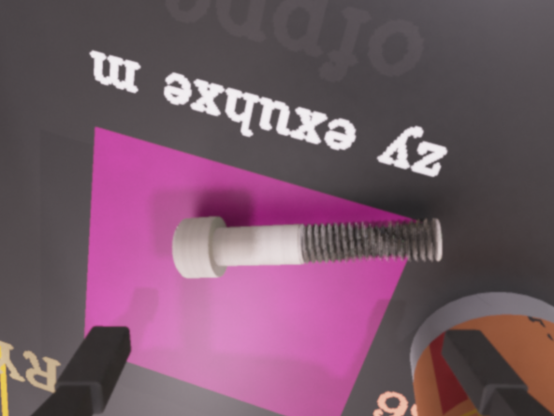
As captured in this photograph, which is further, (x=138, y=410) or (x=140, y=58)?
(x=138, y=410)

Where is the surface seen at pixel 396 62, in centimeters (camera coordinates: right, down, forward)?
(4.1, -5.0, 15.0)

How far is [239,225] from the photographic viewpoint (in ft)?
0.610

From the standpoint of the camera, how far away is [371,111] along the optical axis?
0.157 metres

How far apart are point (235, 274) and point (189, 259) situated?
34mm

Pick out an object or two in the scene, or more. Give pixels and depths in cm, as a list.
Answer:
- bolt (296, 244): 16.2 cm

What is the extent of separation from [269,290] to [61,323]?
0.119m

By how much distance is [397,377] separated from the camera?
0.659ft

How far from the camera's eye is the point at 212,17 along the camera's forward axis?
15.5cm

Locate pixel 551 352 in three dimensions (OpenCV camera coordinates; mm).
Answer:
(90, 47, 143)

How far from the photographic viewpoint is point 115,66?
169 millimetres

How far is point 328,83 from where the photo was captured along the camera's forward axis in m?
0.157

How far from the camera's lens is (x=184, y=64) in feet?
0.537

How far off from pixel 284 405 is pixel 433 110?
0.160 metres

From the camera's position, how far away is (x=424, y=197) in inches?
6.53

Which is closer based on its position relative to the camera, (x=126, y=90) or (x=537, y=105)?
(x=537, y=105)
